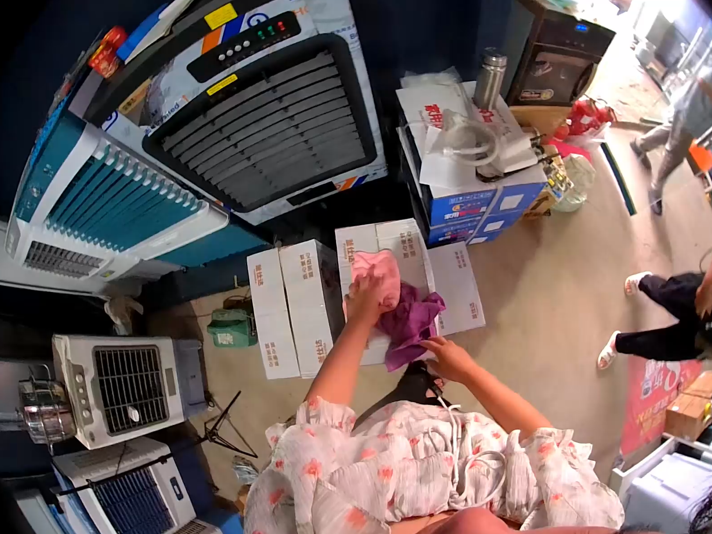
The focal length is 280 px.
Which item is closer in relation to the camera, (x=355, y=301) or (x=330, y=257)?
(x=355, y=301)

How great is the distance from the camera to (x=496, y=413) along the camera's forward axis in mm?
356

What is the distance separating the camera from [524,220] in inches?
49.83

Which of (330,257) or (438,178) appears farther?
(330,257)

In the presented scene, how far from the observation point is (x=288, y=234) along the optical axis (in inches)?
56.93

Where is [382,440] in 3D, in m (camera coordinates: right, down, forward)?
(0.026, 0.184, 0.252)

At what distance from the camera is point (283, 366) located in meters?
0.697

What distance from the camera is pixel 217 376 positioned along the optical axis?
1339 millimetres

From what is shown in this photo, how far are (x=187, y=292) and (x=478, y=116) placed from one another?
1.923 m

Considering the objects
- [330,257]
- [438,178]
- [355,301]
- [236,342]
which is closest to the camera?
[355,301]

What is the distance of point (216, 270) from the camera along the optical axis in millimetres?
1508

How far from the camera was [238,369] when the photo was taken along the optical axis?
1380 mm

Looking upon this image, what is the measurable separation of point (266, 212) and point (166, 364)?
0.974 metres

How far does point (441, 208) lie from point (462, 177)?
0.124 metres

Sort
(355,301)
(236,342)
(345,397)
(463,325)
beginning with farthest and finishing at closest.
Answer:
(236,342) > (463,325) > (355,301) > (345,397)

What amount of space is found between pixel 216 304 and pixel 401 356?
1.353 metres

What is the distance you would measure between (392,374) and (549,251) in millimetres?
1020

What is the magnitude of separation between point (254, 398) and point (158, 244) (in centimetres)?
106.6

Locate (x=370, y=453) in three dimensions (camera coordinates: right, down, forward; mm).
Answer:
(12, 188, 234)

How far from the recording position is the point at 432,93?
31.01 inches

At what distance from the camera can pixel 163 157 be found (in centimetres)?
55.2

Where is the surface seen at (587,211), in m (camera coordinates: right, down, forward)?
(1.320, -0.340, 1.161)
